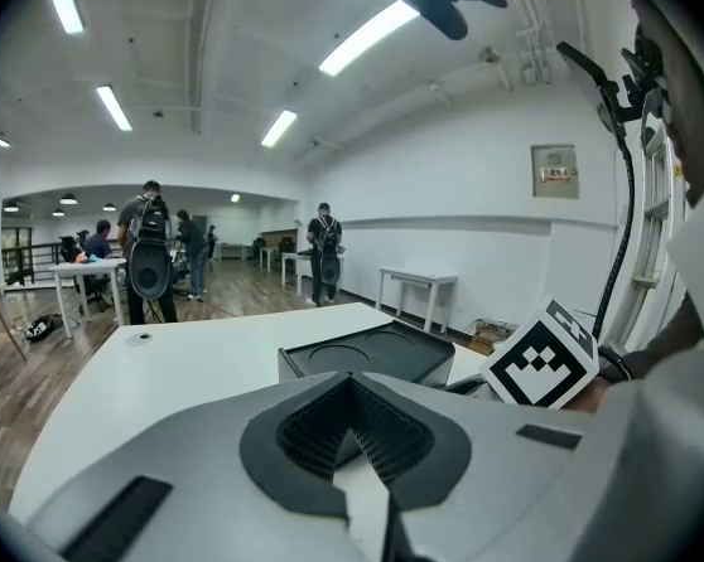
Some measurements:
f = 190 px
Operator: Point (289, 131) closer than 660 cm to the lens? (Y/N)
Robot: Y
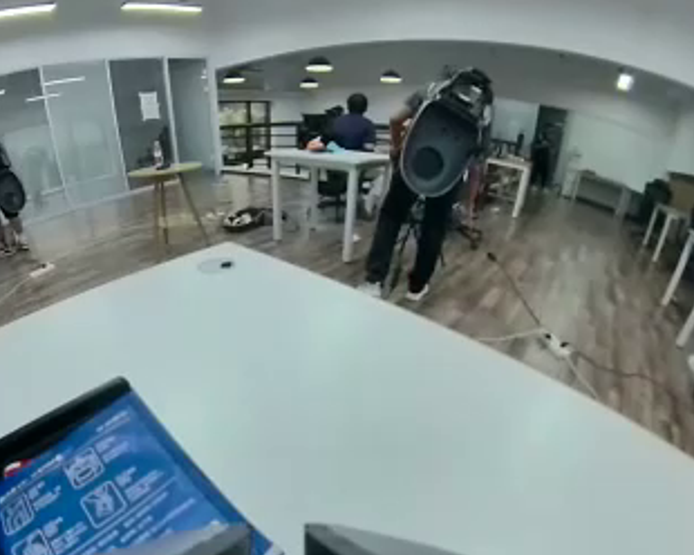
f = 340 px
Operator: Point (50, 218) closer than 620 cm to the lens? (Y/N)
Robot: Y
